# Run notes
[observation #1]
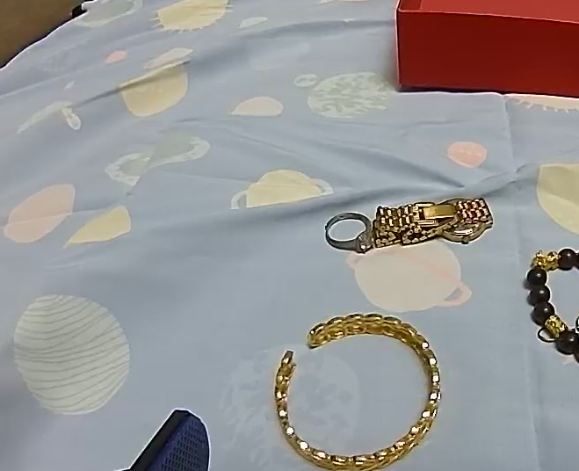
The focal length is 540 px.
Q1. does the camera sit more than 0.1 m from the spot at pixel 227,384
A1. Yes

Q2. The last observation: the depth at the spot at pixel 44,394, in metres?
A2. It's about 0.187 m away.

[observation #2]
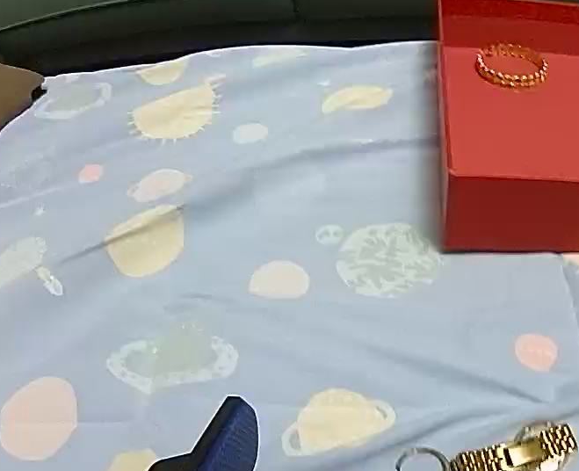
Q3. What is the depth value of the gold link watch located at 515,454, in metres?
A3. Around 0.181 m.

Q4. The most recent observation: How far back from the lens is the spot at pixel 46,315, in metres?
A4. It's roughly 0.270 m from the lens.

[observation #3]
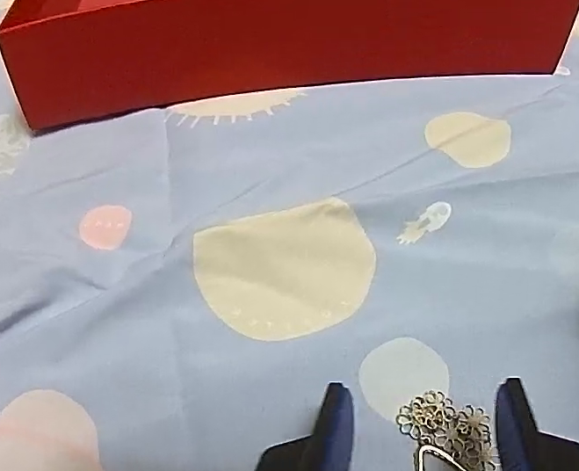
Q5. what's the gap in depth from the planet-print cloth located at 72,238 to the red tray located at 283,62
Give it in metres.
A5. About 0.031 m further away.

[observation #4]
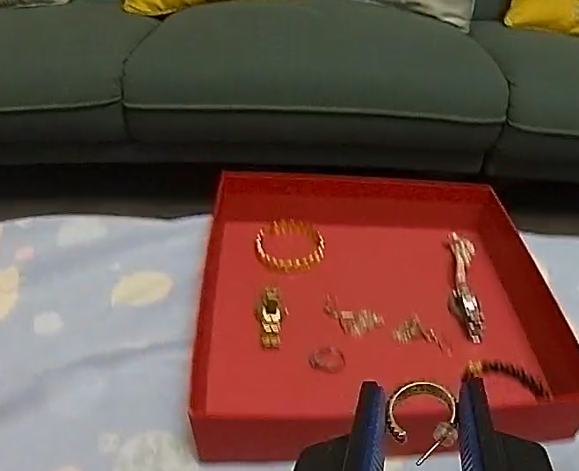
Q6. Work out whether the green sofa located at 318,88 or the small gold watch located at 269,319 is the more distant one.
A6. It's the green sofa.

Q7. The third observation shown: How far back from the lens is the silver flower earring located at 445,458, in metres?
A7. Roughly 0.124 m.

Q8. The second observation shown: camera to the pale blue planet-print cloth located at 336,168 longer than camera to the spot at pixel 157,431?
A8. Yes

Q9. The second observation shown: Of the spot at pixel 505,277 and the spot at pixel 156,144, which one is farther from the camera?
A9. The spot at pixel 156,144 is the farther one.

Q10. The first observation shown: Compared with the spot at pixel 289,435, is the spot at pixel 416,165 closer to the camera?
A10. No

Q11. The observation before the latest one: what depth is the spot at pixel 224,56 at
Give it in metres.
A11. 0.200 m from the camera.

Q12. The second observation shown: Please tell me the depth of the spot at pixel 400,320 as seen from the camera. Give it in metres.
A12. Roughly 0.239 m from the viewpoint.

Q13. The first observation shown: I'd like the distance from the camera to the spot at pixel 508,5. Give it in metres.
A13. I'd say 0.369 m.

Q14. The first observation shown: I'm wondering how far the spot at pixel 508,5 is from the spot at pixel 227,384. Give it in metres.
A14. My estimate is 0.346 m.

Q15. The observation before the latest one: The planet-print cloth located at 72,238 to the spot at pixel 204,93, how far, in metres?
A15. approx 0.078 m

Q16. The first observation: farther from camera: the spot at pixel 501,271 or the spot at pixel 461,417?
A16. The spot at pixel 501,271 lies farther out.

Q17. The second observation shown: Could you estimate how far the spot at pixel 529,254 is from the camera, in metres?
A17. It's about 0.252 m away.

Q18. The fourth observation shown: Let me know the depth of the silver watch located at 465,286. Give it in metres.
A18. Roughly 0.394 m.

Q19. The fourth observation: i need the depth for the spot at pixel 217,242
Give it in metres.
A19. Its depth is about 0.419 m.

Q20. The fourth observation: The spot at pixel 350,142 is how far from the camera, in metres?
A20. Maybe 0.962 m.

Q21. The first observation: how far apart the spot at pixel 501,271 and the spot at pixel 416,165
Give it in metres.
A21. Somewhere around 0.072 m.

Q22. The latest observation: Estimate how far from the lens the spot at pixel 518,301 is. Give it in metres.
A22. 0.391 m.

